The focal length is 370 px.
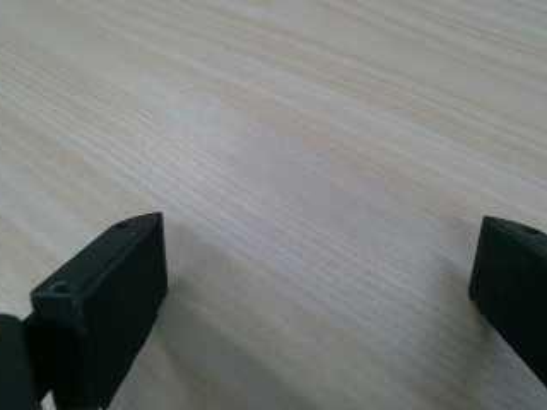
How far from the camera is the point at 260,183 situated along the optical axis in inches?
4.70

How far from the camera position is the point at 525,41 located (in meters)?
0.147

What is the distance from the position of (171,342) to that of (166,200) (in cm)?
4.3

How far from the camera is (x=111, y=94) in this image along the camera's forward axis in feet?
0.454

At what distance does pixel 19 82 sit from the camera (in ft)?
0.467

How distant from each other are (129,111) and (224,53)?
0.145 ft

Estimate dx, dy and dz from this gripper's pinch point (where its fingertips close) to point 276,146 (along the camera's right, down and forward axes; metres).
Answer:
(-0.010, -0.026, 0.014)

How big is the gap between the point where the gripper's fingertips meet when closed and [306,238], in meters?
0.004

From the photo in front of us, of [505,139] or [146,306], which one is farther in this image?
[505,139]

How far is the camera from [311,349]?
0.095 meters

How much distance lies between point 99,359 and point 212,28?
138 millimetres

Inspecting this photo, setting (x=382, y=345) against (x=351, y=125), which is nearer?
(x=382, y=345)

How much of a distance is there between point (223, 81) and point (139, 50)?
39mm

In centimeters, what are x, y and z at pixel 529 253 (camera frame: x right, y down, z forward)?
(4.9, 0.9, 6.9)

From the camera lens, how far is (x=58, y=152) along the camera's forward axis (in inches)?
4.99

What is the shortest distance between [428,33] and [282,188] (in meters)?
0.096

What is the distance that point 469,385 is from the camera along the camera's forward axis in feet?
0.297

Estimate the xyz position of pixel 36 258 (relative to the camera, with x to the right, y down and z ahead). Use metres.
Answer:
(-0.069, 0.016, 0.109)

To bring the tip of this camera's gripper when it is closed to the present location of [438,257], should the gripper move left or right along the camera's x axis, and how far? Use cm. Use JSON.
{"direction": "right", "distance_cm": 3.6}

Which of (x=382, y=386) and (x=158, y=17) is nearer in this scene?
(x=382, y=386)

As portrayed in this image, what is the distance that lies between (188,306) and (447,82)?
12.1 centimetres

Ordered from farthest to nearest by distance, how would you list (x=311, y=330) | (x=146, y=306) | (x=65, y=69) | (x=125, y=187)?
(x=65, y=69) → (x=125, y=187) → (x=311, y=330) → (x=146, y=306)

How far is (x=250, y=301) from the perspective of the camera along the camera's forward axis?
0.334 ft

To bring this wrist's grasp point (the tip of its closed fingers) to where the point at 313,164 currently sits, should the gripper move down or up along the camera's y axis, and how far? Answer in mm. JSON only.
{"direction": "up", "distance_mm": 20}

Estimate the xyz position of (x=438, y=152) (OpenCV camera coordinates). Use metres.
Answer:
(0.055, -0.017, 0.123)

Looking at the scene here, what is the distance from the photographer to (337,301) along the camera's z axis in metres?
0.101

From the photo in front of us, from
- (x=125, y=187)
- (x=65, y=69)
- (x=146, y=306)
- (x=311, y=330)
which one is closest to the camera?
(x=146, y=306)
